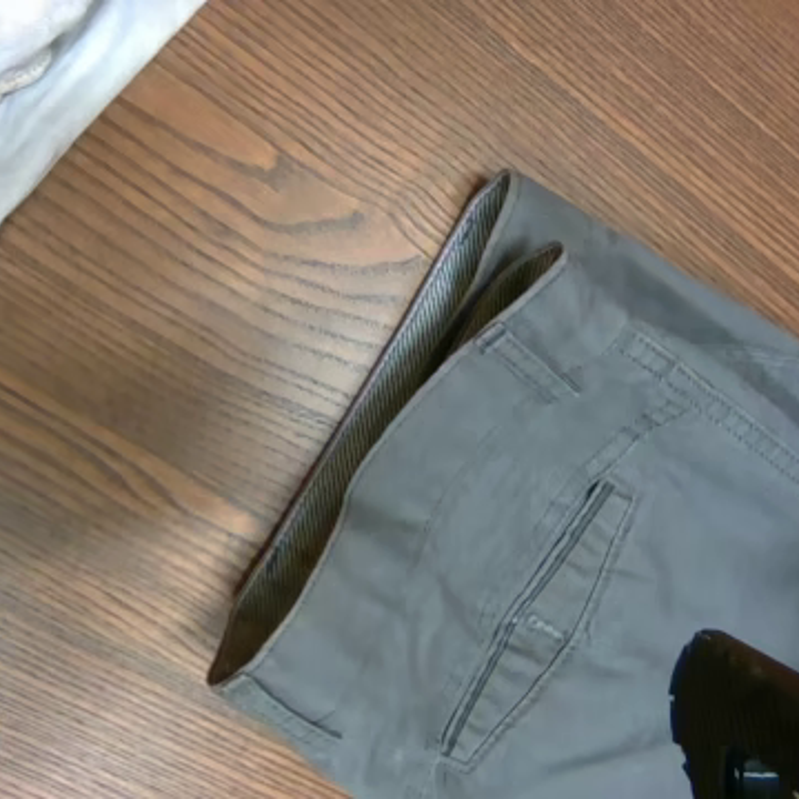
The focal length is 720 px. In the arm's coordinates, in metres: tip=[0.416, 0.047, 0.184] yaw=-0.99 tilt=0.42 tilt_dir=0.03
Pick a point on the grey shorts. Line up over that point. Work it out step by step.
Grey shorts: pixel (609, 480)
Spot straight below the gripper: (222, 438)
Gap right in the picture ≈ 0.166 m
Gap up in the picture ≈ -0.020 m
Picture right, in the arm's axes = (cos(yaw), sin(yaw)) = (cos(-0.99), sin(-0.99)) = (0.549, -0.836)
Picture up, in the arm's axes = (-sin(yaw), cos(yaw)) = (0.836, 0.549)
Move = gap right × picture right + gap up × picture up = 0.166 × (0.549, -0.836) + (-0.020) × (0.836, 0.549) = (0.074, -0.150) m
Goal = tip + move = (0.416, 0.047) + (0.074, -0.150) = (0.490, -0.103) m
Distance to move = √(0.074² + (-0.150)²) = 0.167 m
Lined up before moving (within 0.02 m)? 0.167 ≥ 0.02, so no
